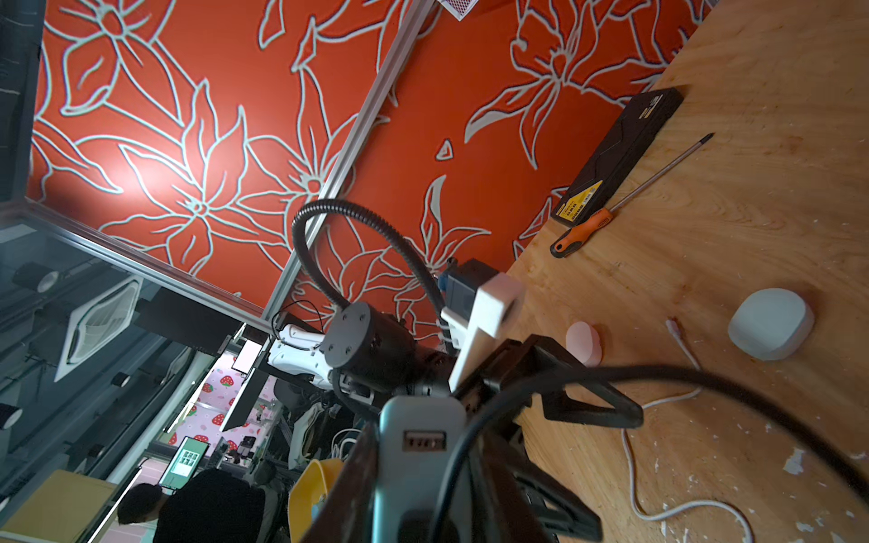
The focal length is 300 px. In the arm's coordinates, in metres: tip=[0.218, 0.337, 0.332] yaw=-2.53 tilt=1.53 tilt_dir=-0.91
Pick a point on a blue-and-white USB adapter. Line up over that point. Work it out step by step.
Blue-and-white USB adapter: pixel (413, 419)
Spot straight below the gripper: (427, 438)
Error right in the image ~ 0.005 m (measured in the arm's xy plane; from this camera angle, the point appears left of the landing spot)
Error up in the image ~ -0.001 m
Image right, in the arm's axes = (cos(yaw), sin(yaw)) = (cos(-2.53), sin(-2.53)) = (-0.819, -0.574)
Image up, in the arm's axes = (-sin(yaw), cos(yaw)) = (0.574, -0.819)
Move = error right * image right + error up * image up = 0.005 * (-0.819, -0.574) + (-0.001) * (0.574, -0.819) = (-0.005, -0.002) m
Target = tip + move = (0.218, 0.337) + (-0.005, -0.002) = (0.213, 0.335) m
Length of the move = sqrt((-0.005)**2 + (-0.002)**2) = 0.005 m
Lined up before the move (within 0.02 m)? 0.005 < 0.02, so yes
